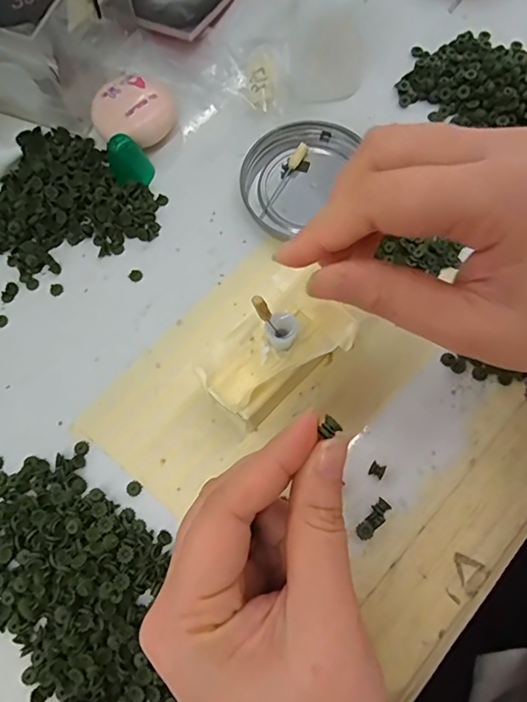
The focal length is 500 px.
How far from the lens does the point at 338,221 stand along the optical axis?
0.164m

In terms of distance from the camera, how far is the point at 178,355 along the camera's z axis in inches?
10.42

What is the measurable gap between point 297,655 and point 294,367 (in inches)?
4.54

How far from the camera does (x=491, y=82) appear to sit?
0.294 m

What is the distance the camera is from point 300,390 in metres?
0.258

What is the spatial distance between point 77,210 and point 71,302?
0.054 meters

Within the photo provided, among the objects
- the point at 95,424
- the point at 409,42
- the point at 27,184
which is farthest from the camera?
the point at 409,42

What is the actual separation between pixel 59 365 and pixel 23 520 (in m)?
0.080

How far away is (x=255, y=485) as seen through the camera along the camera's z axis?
0.521ft

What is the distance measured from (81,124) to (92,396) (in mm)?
173

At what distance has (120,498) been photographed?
0.798 ft

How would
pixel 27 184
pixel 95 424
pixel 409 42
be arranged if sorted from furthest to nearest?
pixel 409 42 > pixel 27 184 > pixel 95 424

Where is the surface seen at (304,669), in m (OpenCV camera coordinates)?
(0.012, 0.092, 0.144)

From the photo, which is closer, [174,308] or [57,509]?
[57,509]

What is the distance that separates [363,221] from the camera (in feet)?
0.525

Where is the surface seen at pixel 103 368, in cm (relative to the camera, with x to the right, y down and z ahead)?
(-8.6, 0.9, 26.7)

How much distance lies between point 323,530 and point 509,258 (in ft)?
0.335

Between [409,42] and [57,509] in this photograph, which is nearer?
[57,509]

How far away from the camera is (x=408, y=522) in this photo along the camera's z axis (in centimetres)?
23.5

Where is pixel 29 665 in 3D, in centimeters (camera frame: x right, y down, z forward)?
(-10.4, 14.0, 22.1)

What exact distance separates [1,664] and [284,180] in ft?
0.931

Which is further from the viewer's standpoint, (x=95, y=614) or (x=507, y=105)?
(x=507, y=105)

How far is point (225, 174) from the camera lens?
11.73 inches
